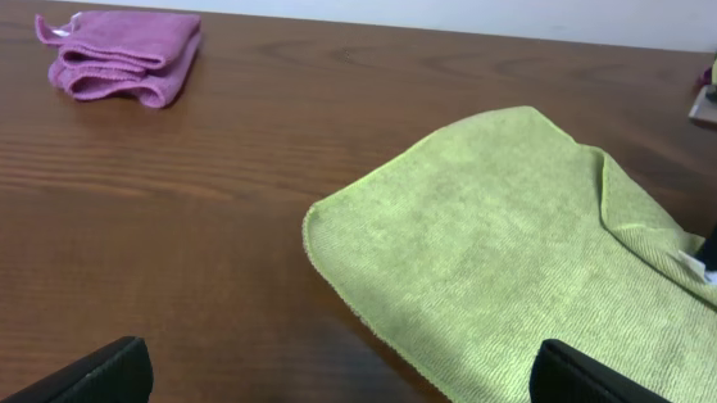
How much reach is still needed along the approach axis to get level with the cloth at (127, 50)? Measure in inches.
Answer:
12.6 inches
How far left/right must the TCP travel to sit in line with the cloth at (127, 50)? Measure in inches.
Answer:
left by 7.3 inches
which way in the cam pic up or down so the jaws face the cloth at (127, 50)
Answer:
up
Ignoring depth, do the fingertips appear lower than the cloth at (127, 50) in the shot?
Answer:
yes
